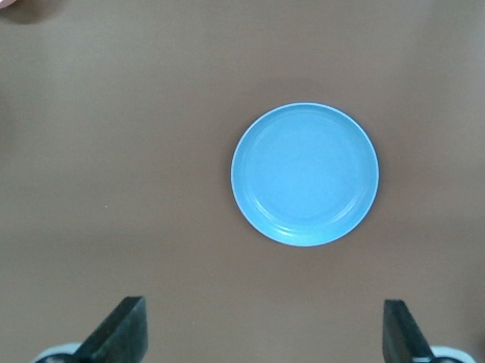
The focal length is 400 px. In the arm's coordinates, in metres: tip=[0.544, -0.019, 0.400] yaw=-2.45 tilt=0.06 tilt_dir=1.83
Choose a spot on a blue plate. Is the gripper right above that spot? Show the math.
Blue plate: pixel (305, 161)
Where the gripper would land: (291, 158)
Error right in the image ≈ 0.020 m
Error up in the image ≈ -0.005 m
Image right, in the arm's axes = (cos(yaw), sin(yaw)) = (cos(-2.45), sin(-2.45)) = (-0.770, -0.638)
Image up, in the arm's axes = (-sin(yaw), cos(yaw)) = (0.638, -0.770)
Move = error right × image right + error up × image up = 0.020 × (-0.770, -0.638) + (-0.005) × (0.638, -0.770) = (-0.019, -0.009) m
Goal = tip + move = (0.544, -0.019) + (-0.019, -0.009) = (0.525, -0.028) m
Distance to move = √((-0.019)² + (-0.009)²) = 0.021 m
Lined up (within 0.02 m)? 0.021 ≥ 0.02, so no
